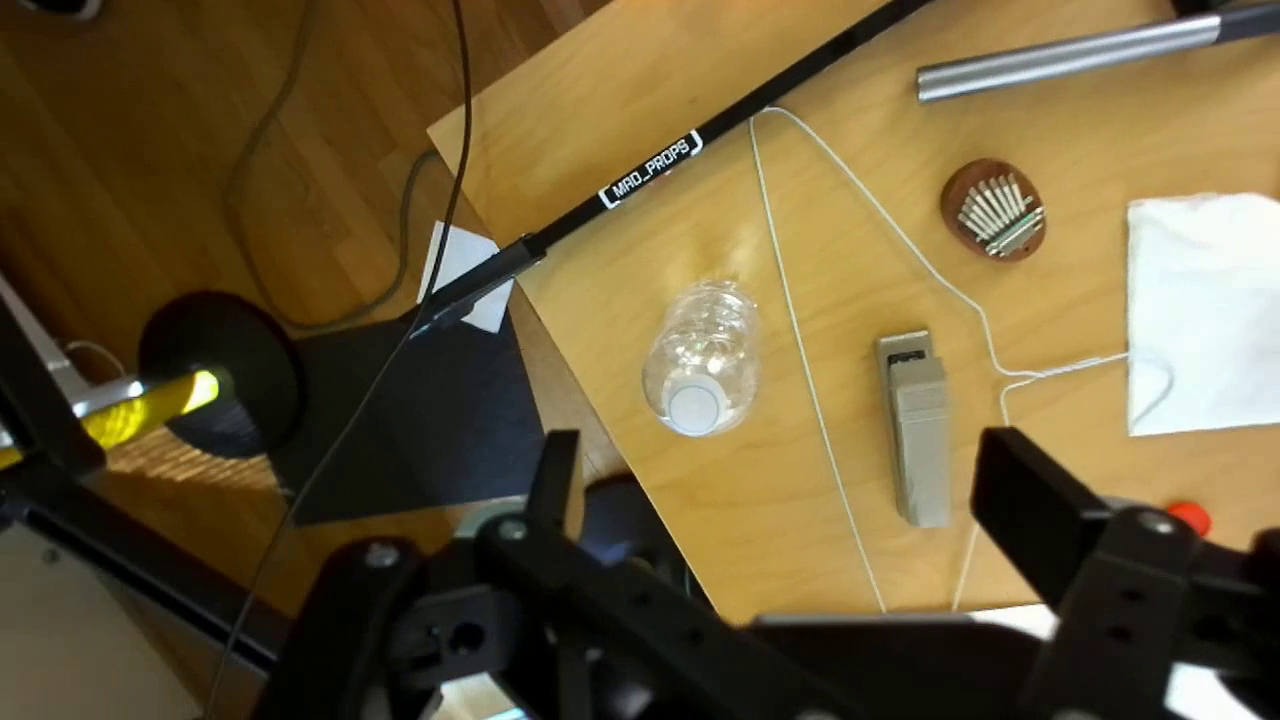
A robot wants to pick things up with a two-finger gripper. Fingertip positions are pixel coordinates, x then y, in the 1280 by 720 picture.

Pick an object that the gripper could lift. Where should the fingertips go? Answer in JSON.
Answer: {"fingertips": [[946, 253], [1039, 168]]}

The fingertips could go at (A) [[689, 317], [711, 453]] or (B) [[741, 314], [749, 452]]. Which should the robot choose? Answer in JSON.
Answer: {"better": "A", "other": "slips"}

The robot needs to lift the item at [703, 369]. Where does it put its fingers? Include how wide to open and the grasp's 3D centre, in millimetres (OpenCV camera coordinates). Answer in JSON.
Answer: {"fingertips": [[618, 412], [766, 420]], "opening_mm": 78, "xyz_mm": [24, 28, 384]}

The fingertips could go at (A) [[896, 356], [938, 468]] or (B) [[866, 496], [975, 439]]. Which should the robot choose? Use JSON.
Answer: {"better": "B", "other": "finger_hits_object"}

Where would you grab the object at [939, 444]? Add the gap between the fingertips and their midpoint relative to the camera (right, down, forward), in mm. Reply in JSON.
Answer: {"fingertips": [[878, 439], [956, 433]], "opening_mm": 52, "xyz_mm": [190, 51, 512]}

